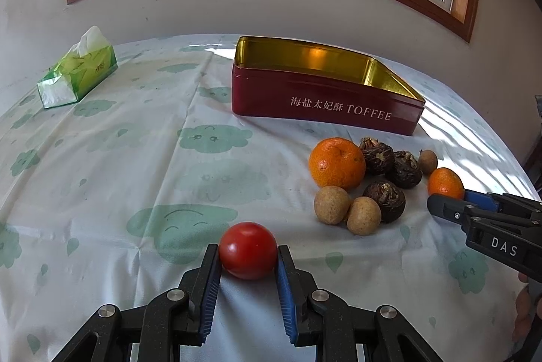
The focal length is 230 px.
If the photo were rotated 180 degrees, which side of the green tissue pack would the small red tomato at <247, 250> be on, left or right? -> left
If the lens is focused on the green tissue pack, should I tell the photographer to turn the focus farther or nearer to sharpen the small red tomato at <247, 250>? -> nearer
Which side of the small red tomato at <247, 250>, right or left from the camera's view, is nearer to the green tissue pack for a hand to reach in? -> left
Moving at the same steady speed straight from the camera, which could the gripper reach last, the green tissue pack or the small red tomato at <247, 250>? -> the green tissue pack
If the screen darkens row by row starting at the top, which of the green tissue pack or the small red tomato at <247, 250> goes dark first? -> the green tissue pack
